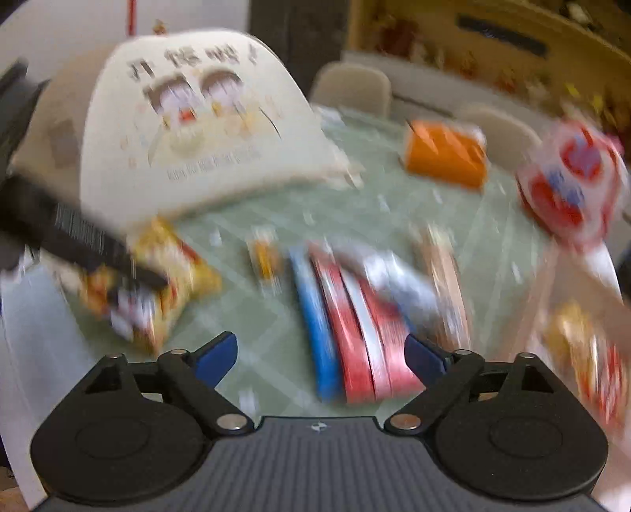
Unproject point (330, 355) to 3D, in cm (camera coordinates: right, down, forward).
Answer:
(0.8, 6.1, 19.5)

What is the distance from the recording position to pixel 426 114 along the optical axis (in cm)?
117.9

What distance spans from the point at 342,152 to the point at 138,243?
393 millimetres

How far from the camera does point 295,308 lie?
24.1 cm

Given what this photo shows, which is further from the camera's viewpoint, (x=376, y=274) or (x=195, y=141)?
(x=195, y=141)

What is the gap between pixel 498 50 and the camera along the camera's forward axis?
37.51 inches

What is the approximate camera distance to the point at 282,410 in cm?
17.7

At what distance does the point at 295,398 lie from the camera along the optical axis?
185 mm

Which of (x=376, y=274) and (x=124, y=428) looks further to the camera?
(x=376, y=274)

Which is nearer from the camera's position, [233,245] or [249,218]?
[233,245]

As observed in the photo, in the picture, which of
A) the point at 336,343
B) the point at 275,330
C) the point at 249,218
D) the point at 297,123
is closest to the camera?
the point at 336,343

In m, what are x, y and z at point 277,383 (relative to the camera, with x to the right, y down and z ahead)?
(-0.029, 0.082, 0.191)

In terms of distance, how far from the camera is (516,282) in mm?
296

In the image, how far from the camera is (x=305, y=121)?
0.372 metres

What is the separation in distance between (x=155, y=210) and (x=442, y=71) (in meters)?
1.321

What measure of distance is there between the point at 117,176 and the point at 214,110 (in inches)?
5.38

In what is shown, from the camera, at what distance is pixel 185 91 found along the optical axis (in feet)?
0.903

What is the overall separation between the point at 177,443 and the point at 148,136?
12.66 inches

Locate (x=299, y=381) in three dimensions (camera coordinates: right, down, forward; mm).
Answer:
(-14, 81, 195)

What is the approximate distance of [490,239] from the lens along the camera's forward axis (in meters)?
0.356

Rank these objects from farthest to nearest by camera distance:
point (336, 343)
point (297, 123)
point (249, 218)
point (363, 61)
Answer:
point (363, 61)
point (297, 123)
point (249, 218)
point (336, 343)

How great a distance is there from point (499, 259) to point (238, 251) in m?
0.313

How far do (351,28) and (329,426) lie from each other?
1.690m
